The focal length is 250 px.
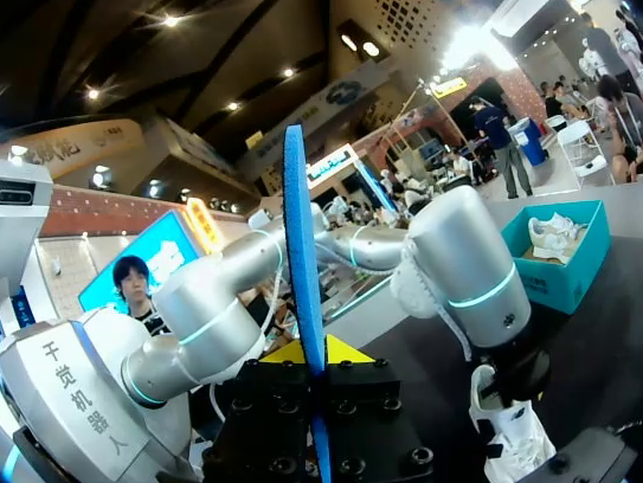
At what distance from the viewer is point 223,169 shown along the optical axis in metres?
5.942

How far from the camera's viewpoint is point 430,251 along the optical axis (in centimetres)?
24.8

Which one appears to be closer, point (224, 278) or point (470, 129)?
point (224, 278)

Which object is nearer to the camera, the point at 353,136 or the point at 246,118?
the point at 246,118

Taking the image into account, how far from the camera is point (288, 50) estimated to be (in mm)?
4565

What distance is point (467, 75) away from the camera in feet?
14.258

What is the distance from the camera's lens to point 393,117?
19.859ft

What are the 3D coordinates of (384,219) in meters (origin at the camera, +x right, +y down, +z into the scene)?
(0.477, -0.167, 1.851)

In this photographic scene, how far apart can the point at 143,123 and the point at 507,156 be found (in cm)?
630.5

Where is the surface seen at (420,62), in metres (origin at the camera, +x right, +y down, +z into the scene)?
(2.552, -4.588, 4.780)

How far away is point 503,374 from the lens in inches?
9.06

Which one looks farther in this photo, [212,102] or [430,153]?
[430,153]

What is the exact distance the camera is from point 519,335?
0.709ft

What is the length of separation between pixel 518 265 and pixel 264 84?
21.276ft

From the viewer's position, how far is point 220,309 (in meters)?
0.339

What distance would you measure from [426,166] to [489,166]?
67.32 inches

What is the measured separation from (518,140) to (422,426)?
16.773ft
